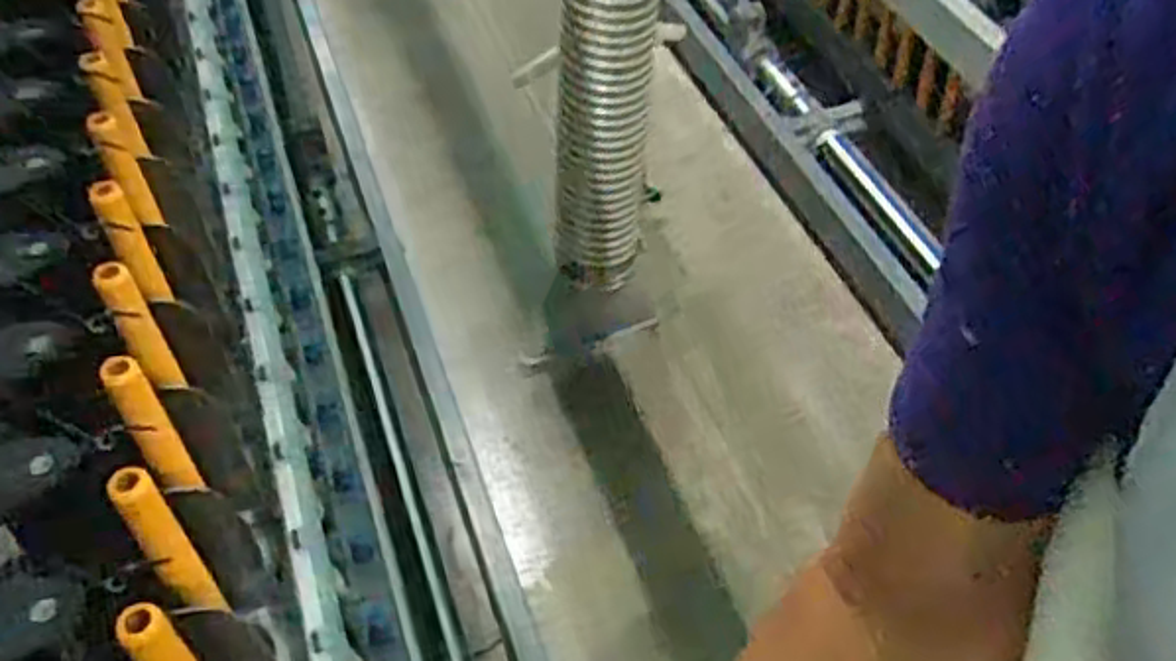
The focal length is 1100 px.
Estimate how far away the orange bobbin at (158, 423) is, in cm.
53.6
